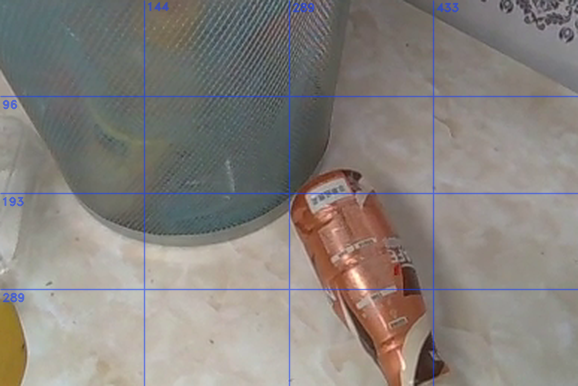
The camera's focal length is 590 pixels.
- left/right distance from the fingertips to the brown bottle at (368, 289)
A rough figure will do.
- Estimate: 0.03 metres to the right.
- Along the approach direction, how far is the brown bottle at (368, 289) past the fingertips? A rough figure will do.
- That'd be 0.19 metres.
